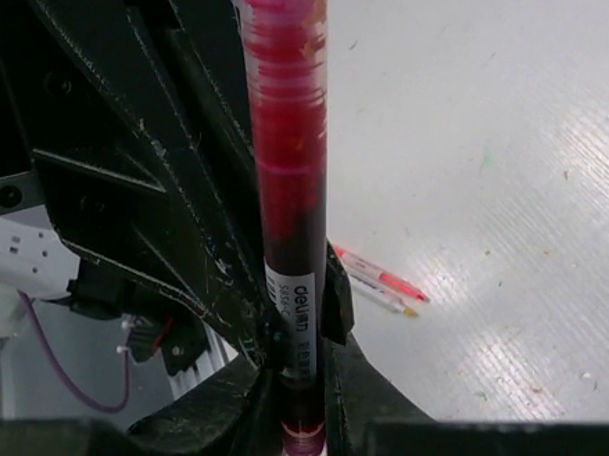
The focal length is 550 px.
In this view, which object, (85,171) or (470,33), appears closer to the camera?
(85,171)

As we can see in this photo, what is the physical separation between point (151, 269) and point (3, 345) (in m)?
1.119

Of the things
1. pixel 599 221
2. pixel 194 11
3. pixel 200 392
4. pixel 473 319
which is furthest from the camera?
pixel 473 319

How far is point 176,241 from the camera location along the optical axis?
0.369 ft

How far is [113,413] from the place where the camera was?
0.711m

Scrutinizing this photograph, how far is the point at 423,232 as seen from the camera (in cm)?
44.2

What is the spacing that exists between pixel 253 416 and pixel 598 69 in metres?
0.386

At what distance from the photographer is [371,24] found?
1.825ft

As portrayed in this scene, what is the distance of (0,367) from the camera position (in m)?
1.054

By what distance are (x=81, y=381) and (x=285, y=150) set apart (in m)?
0.832

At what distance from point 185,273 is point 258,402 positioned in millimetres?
36

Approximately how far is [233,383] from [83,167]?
6.2 cm

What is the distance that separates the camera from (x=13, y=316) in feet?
3.354

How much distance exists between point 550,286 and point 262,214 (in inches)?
12.82

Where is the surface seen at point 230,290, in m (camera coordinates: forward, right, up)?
(0.099, -0.013, -0.011)

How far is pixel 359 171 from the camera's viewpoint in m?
0.513

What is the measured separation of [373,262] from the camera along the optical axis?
0.471 meters

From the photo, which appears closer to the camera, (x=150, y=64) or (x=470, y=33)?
(x=150, y=64)

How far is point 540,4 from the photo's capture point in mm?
422

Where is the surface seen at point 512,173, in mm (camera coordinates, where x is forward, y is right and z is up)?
(400, 154, 40)

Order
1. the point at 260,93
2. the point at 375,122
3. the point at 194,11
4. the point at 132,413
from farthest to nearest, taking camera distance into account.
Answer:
the point at 132,413 → the point at 375,122 → the point at 194,11 → the point at 260,93

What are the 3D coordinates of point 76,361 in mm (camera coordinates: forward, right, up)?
(830, -345, -202)

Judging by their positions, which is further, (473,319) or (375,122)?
(375,122)
